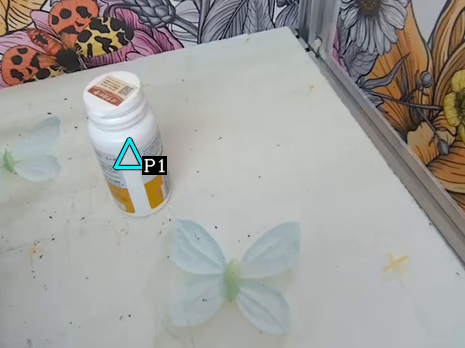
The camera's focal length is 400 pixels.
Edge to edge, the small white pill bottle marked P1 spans 5 centimetres.
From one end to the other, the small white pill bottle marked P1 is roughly 11 centimetres.
